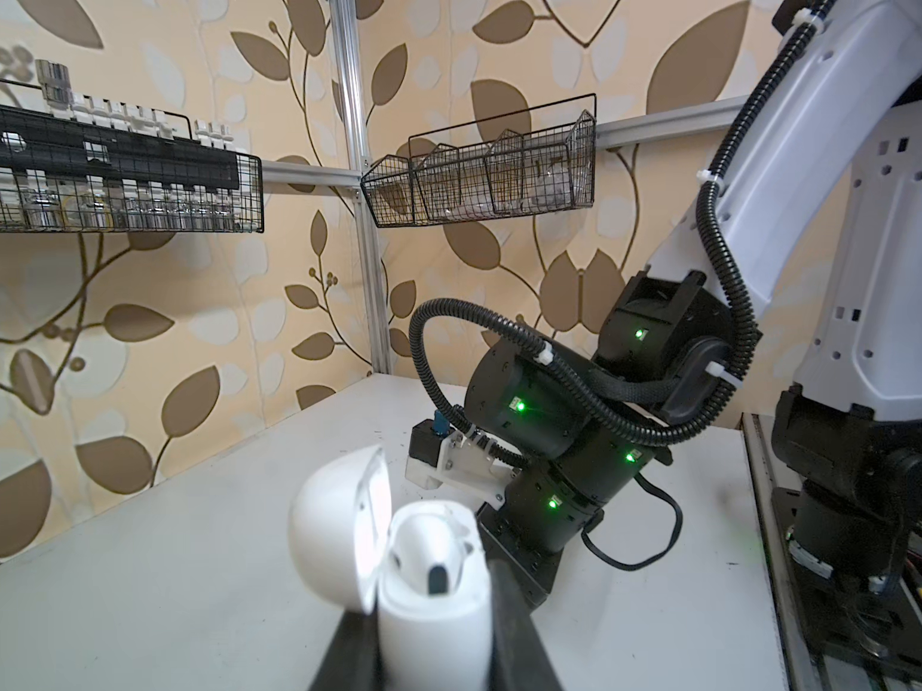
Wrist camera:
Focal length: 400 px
How wide is the lid where the fingers would close on it? Approximately 0.020 metres.
